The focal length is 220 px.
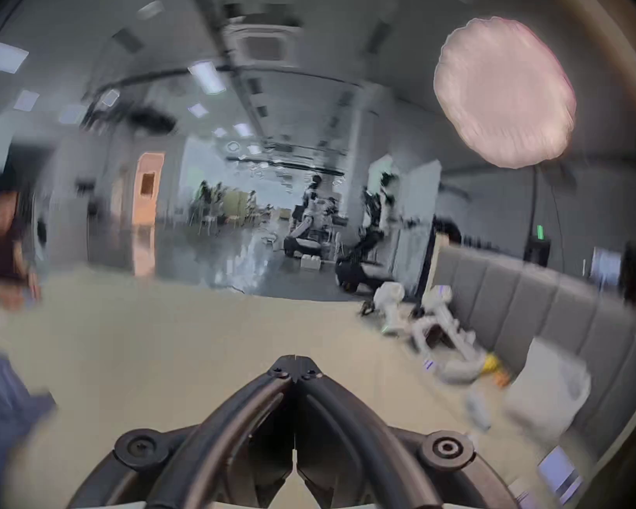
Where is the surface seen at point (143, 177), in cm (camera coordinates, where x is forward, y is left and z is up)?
(513.0, 531.1, 247.3)

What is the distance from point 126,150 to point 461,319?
8.522 m

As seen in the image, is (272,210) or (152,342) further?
(272,210)

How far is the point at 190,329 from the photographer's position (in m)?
0.579

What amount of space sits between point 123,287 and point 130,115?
23.110ft

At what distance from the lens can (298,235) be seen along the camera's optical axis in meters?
4.056

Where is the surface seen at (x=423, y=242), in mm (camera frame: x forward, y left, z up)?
(2573, -1315, 150)

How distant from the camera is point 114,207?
494.5 cm

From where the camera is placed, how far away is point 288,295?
7.280ft

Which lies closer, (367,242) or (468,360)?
(468,360)

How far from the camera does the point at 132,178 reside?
501.7 cm

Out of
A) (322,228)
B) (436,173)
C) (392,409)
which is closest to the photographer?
(392,409)

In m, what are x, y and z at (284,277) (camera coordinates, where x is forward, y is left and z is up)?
(2.806, 0.426, -0.295)

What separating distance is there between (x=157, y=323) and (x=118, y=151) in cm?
788.4

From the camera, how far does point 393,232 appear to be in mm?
3590

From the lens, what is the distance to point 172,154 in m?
5.258

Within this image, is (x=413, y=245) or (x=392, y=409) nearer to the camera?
(x=392, y=409)

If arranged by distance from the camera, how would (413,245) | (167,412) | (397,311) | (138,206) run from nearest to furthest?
1. (167,412)
2. (397,311)
3. (413,245)
4. (138,206)

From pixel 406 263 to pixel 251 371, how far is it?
2.889 metres

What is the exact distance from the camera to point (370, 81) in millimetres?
3346

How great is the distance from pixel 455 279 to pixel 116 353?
1233 millimetres

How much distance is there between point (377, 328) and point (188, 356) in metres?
0.635

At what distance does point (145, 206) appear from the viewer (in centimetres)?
533.0
